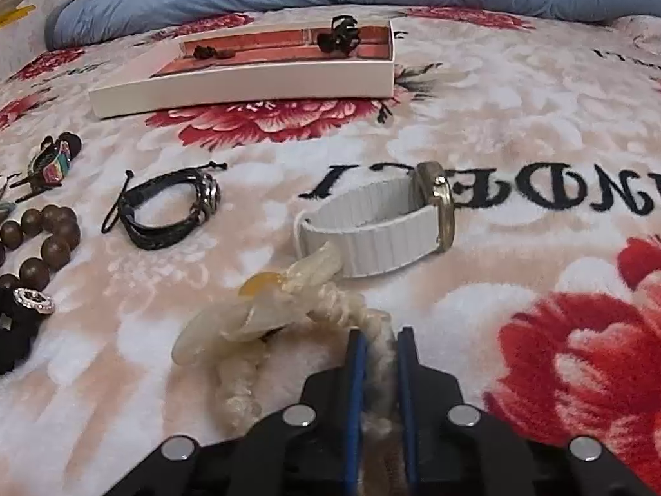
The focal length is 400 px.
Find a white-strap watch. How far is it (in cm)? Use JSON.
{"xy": [386, 224], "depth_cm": 15.5}
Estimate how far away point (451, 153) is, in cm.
26.7
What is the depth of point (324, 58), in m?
0.452
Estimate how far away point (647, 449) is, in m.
0.092
